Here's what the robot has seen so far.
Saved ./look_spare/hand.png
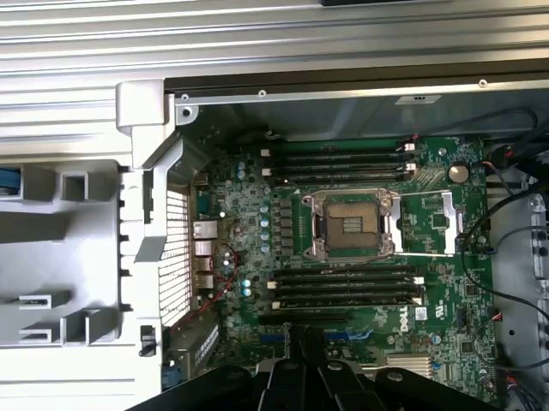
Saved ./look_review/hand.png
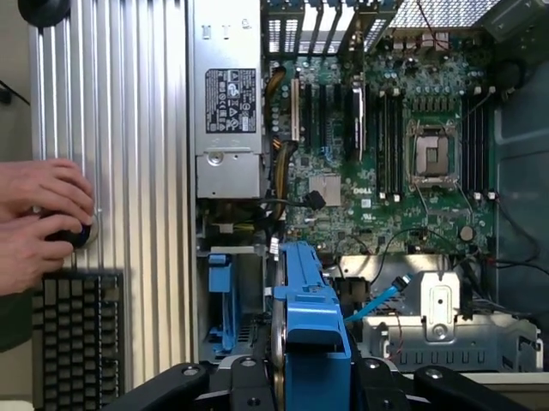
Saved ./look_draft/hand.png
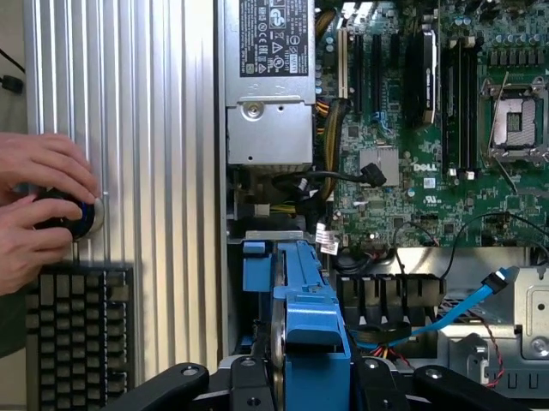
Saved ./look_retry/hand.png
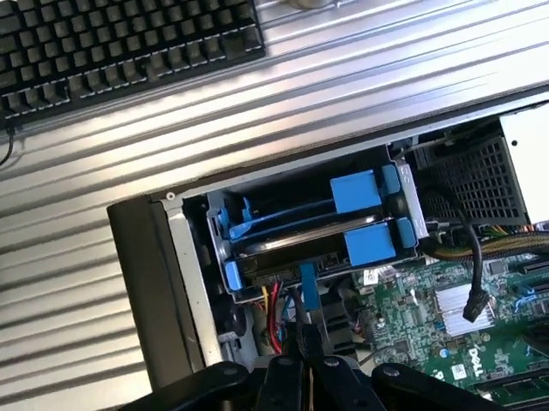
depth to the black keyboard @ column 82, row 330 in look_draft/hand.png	39.8 centimetres
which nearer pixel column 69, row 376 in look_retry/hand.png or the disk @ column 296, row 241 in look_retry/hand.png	the disk @ column 296, row 241 in look_retry/hand.png
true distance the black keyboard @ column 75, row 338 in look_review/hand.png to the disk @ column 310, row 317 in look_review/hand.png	49.7 centimetres
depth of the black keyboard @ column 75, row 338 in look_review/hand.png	47.6 centimetres
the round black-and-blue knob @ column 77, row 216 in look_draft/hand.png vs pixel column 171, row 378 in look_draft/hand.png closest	pixel column 171, row 378 in look_draft/hand.png
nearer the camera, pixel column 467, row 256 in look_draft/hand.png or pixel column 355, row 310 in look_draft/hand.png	pixel column 355, row 310 in look_draft/hand.png
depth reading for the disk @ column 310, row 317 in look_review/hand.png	10.3 centimetres
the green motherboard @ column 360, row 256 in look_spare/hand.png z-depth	35.4 centimetres
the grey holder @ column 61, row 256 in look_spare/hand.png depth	38.3 centimetres
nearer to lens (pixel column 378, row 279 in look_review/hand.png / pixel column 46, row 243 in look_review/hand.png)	pixel column 46, row 243 in look_review/hand.png
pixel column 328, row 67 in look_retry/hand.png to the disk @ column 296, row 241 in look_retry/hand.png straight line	23.7 centimetres
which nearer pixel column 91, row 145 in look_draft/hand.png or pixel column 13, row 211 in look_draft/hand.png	pixel column 13, row 211 in look_draft/hand.png
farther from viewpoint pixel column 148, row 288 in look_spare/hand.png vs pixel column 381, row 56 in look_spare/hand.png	pixel column 381, row 56 in look_spare/hand.png
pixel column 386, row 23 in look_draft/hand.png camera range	38.7 centimetres
